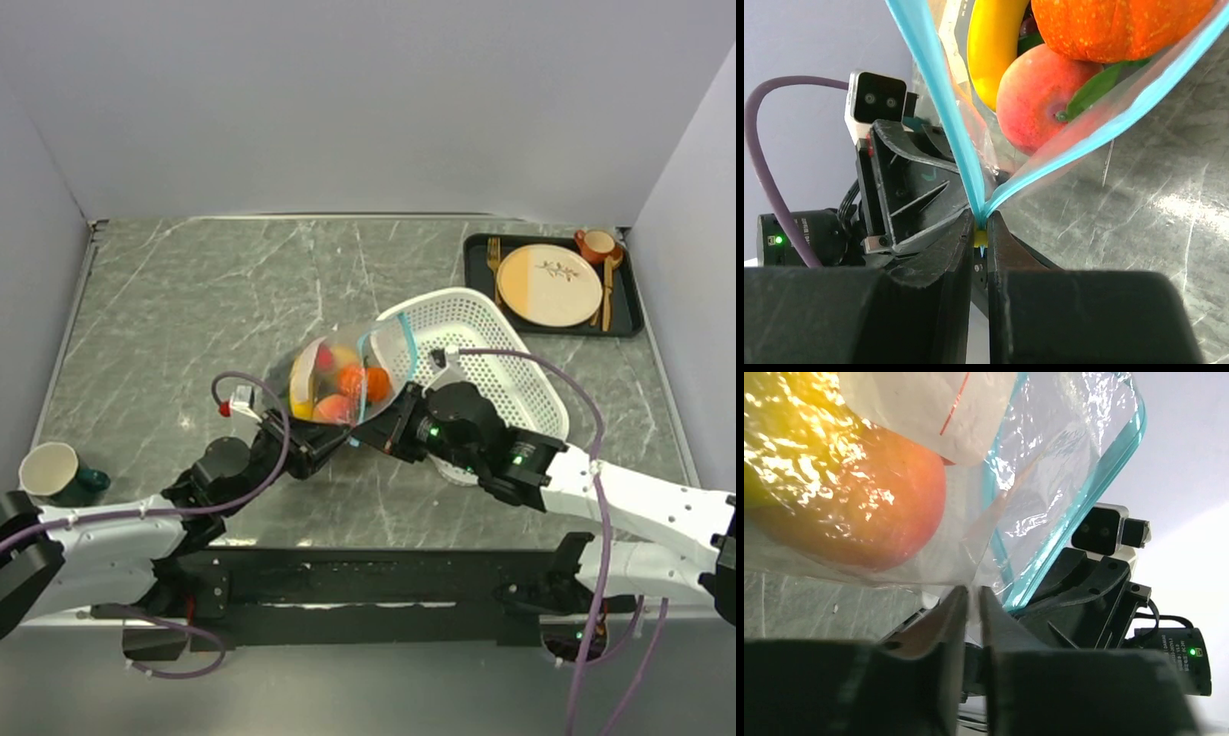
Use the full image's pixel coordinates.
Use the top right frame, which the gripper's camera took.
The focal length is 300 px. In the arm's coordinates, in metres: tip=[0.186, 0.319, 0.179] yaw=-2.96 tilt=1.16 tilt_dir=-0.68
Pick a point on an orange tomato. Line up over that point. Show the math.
Orange tomato: pixel (1108, 23)
Going straight down, the gripper lands at: (1157, 191)
Offset right in the picture ≈ 0.036 m, after correcting for the viewing angle (in raw pixels, the point is left of the landing spot)
Offset up in the picture ≈ 0.092 m
Picture right, in the arm's axes = (cos(yaw), sin(yaw)) = (cos(-2.96), sin(-2.96)) = (-0.984, -0.181)
Picture up, in the arm's axes = (-sin(yaw), cos(yaw)) = (0.181, -0.984)
Move = offset right * picture right + offset up * picture up = 0.036 * (-0.984, -0.181) + 0.092 * (0.181, -0.984) = (-0.019, -0.097) m
Target = tip + move = (0.186, 0.319) + (-0.019, -0.097) = (0.167, 0.222) m
Distance to move = sqrt((-0.019)^2 + (-0.097)^2) = 0.099 m
Already lined up (within 0.02 m)? 0.099 >= 0.02, so no
